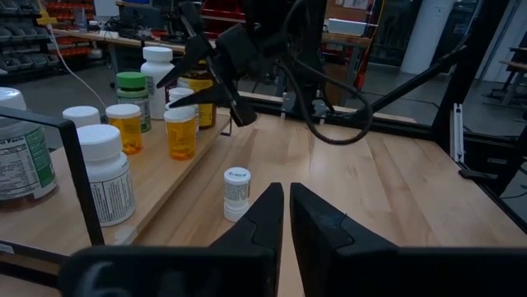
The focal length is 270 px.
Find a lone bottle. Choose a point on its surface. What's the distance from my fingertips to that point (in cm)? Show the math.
Where the fingertips would meet: pixel (290, 197), depth ≈ 11.0 cm
Lone bottle: pixel (237, 187), depth ≈ 33.7 cm
Forward = object depth − fingertip depth = 33.7 − 11.0 = 22.7 cm
Right of the fingertips ≈ -4.5 cm
Down from the fingertips ≈ 2.7 cm
Total distance = √(forward² + right² + down²) = √(22.7² + (-4.5)² + 2.7²) = 23.3 cm
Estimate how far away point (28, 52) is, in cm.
348.3
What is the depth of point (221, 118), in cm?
57.4
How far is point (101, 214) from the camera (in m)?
0.262
